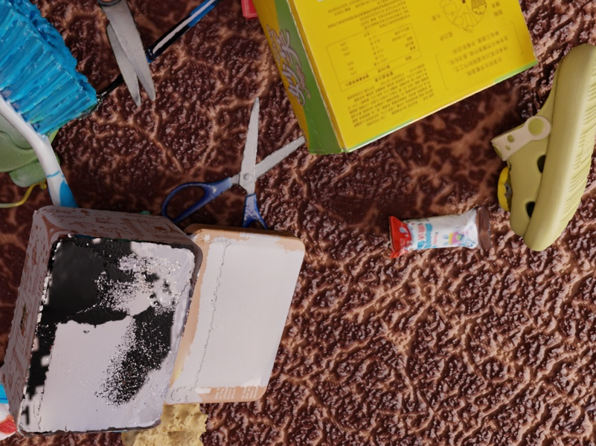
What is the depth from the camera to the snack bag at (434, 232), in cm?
66.2
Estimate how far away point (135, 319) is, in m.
0.569
